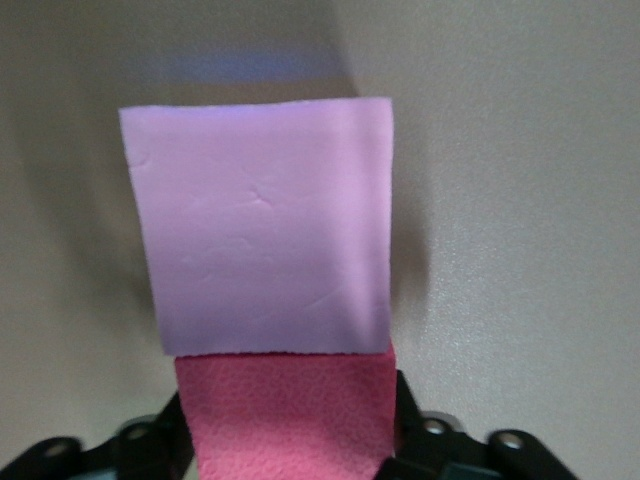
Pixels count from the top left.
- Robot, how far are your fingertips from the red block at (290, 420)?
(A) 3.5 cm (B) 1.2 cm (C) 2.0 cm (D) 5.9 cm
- D
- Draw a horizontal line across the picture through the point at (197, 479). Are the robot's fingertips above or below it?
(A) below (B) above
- B
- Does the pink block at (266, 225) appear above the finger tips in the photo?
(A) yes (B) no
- A
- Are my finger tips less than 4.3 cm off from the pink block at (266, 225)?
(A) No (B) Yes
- A
